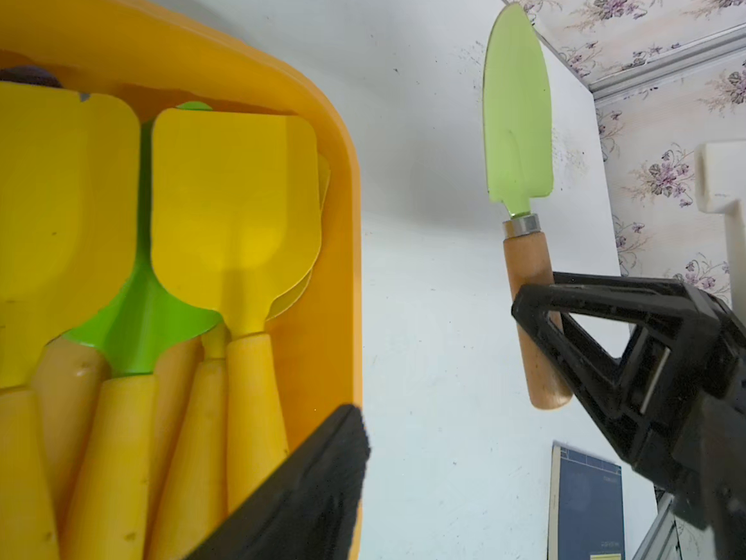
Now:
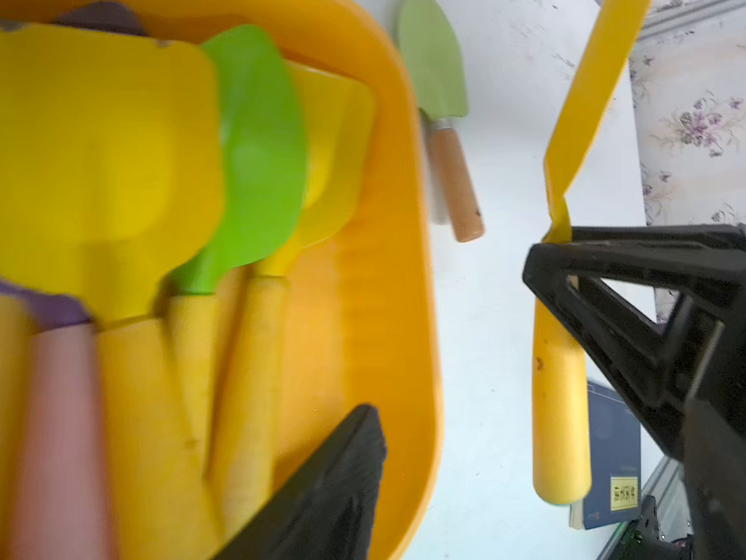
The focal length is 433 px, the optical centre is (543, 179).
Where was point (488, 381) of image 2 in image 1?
[448, 453]
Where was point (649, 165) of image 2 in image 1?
[622, 217]
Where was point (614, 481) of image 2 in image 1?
[594, 559]
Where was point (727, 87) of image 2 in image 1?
[692, 138]
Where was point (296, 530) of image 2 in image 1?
on the gripper
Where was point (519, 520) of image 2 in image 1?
out of view
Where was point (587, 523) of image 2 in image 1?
out of view
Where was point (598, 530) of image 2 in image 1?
out of view
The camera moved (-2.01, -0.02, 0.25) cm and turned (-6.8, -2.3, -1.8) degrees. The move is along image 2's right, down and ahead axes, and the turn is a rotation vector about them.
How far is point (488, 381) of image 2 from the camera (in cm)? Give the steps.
Match in image 1: (448, 453)
Lens distortion: small, but non-square pixels can throw off triangulation
Depth by eye ≈ 35.9 cm
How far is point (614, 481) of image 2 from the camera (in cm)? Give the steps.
Match in image 1: (594, 559)
Lens distortion: small, but non-square pixels can throw off triangulation
Depth by eye ≈ 50.9 cm
